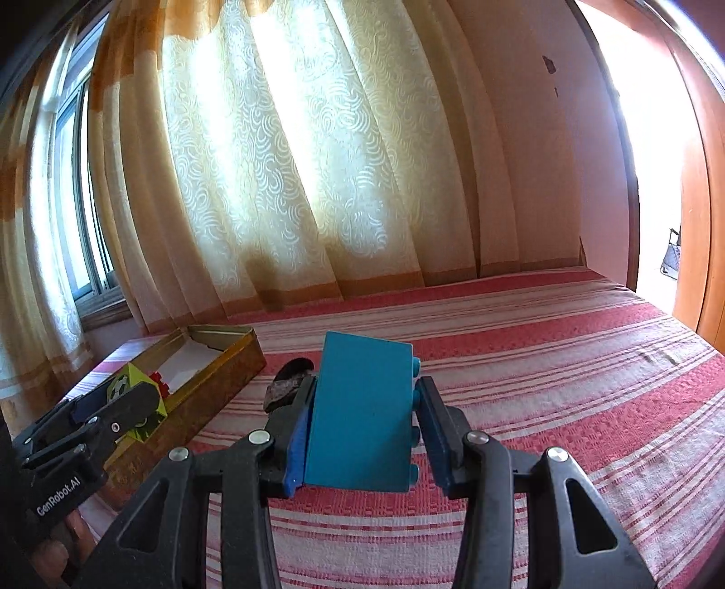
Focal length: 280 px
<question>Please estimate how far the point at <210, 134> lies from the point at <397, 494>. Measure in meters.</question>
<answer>0.623 m</answer>
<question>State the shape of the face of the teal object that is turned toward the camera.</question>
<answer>roughly rectangular</answer>
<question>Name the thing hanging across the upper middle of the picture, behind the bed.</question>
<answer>a patterned curtain</answer>
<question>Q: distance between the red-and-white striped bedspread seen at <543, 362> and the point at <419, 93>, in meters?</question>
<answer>0.436 m</answer>
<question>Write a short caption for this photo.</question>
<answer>Gripper holding a teal block over a striped bed</answer>
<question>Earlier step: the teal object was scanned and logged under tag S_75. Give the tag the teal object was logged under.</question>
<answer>S_75</answer>
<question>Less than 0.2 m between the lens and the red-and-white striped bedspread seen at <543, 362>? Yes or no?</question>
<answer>No</answer>
